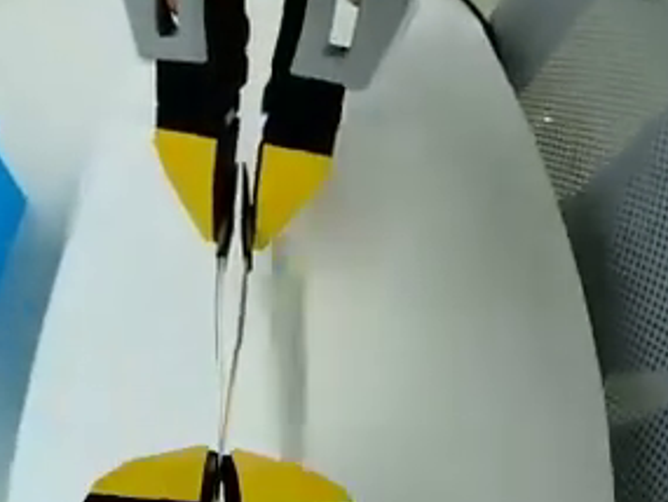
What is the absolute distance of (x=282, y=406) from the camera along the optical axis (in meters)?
0.167

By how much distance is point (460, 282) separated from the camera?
0.636 ft

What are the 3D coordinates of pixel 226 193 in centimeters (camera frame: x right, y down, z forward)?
(-3.5, -1.9, 15.8)

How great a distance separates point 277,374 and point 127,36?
0.744 feet

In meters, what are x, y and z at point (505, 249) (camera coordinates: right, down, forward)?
(0.073, 0.001, 0.202)

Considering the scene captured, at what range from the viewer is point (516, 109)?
0.243 m

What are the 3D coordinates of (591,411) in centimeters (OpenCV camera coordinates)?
(10.4, 6.3, 16.9)

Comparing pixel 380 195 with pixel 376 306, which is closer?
pixel 376 306

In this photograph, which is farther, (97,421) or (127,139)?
(127,139)

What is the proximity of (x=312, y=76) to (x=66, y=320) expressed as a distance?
0.136 m

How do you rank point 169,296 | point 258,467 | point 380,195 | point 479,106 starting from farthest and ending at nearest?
point 479,106 > point 380,195 > point 169,296 > point 258,467

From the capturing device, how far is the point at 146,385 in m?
0.166

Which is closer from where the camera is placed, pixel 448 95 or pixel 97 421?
pixel 97 421

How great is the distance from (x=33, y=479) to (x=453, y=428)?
0.500 ft

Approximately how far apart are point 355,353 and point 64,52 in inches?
9.91

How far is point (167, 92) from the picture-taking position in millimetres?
129

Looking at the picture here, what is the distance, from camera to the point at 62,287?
0.599 feet

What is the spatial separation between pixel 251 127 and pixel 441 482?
6.94 inches

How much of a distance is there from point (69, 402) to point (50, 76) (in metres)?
0.200

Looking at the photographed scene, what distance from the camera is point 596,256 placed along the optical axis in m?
0.221

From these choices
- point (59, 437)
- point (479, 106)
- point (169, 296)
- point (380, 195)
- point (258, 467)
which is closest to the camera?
point (258, 467)

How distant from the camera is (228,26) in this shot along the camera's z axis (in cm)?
12.5

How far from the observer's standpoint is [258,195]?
0.150 m
